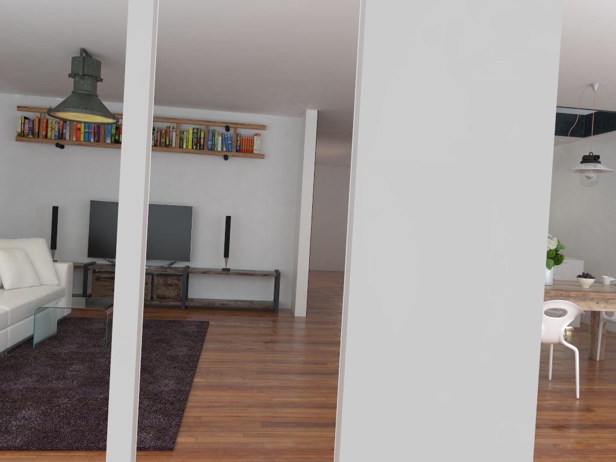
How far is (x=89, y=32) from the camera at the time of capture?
405 cm

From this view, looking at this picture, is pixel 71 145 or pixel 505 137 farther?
pixel 71 145

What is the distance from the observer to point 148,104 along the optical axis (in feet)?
6.30

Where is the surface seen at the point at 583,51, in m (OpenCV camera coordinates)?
(1.99, -1.30, 3.86)

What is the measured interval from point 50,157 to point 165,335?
308 centimetres

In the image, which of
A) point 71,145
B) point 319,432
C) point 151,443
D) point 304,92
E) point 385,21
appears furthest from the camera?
point 71,145

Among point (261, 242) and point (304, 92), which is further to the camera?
point (261, 242)

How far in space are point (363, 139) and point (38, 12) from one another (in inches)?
114

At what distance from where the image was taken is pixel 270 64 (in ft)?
15.2

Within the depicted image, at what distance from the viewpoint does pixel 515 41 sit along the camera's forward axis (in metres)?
2.08

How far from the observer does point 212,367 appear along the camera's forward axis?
4.12 m

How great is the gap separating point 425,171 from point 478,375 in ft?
2.72

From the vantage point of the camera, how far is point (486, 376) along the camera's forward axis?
2.11 meters

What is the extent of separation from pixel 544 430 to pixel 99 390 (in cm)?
275

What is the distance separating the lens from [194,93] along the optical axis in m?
5.92

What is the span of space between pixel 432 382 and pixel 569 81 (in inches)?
143

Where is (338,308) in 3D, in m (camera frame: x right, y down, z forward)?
(0.42, 1.05, 7.22)

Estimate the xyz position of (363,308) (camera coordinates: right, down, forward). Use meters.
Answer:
(0.21, 0.30, 2.03)

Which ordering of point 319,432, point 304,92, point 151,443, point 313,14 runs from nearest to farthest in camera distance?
point 151,443 < point 319,432 < point 313,14 < point 304,92

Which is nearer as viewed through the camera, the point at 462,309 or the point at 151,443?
the point at 462,309

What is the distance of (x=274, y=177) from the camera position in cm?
695

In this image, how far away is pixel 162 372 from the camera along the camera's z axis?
3853mm

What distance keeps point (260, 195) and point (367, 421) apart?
16.7 feet
